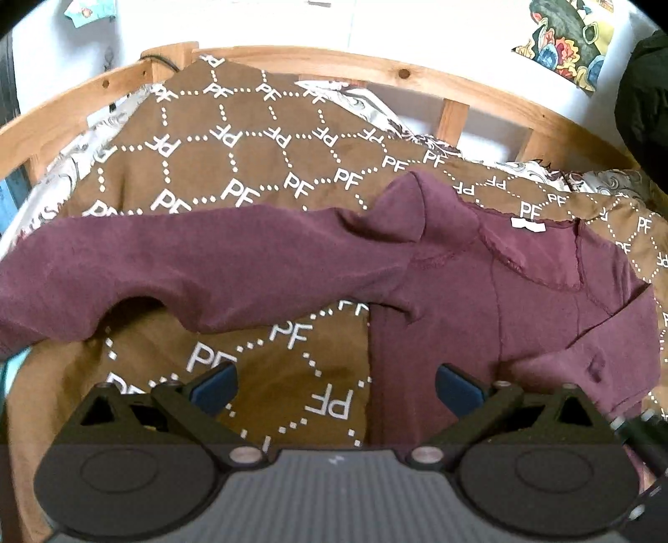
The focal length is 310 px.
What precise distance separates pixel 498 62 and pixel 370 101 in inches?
11.21

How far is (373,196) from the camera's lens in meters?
0.37

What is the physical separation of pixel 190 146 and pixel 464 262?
32.8 centimetres

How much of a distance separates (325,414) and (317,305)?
9.8 cm

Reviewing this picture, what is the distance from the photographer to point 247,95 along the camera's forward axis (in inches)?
12.88

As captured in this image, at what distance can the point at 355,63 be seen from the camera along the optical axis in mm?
422

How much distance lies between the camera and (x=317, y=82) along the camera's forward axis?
0.44 m

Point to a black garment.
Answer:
(646, 84)

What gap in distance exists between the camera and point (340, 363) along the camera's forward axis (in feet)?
0.83

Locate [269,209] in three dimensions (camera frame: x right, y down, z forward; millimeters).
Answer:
(-67, -79, 296)

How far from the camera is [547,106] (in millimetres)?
455

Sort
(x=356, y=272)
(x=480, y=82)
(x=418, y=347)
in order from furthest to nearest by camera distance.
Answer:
1. (x=480, y=82)
2. (x=356, y=272)
3. (x=418, y=347)

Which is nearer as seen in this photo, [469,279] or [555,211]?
[469,279]

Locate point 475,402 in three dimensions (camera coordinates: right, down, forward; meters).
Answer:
(0.050, 0.041, 0.099)

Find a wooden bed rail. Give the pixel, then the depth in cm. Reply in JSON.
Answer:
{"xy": [375, 67], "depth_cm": 42.4}

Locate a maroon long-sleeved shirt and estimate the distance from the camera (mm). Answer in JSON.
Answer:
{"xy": [521, 301], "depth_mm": 313}

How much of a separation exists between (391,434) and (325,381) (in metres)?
0.07

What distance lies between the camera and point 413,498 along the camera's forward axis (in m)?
0.04

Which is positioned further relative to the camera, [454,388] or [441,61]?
[441,61]

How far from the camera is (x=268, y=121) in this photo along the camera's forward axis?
1.116 ft
